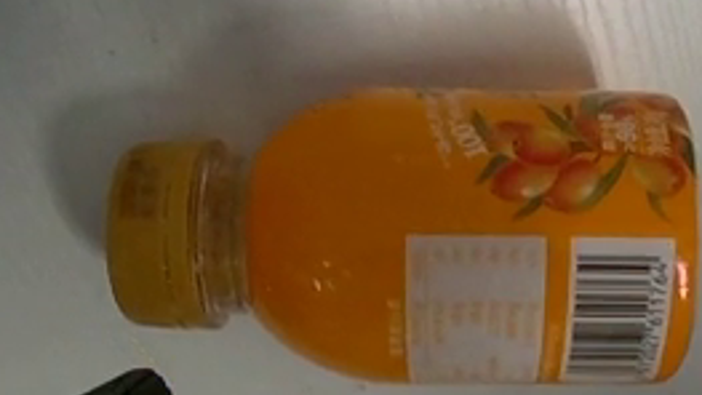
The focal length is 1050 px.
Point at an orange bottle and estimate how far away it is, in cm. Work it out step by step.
Pixel: (420, 236)
Endpoints: (108, 237), (697, 237)
Span in pixels = 697 − 108 = 589 px
Actual span ≈ 11.5 cm
Distance from the camera = focal length × actual span ÷ span in pixels = 1050 × 11.5 ÷ 589 = 20.5 cm
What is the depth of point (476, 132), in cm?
20.3
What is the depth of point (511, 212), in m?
0.20
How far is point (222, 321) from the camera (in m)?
0.23
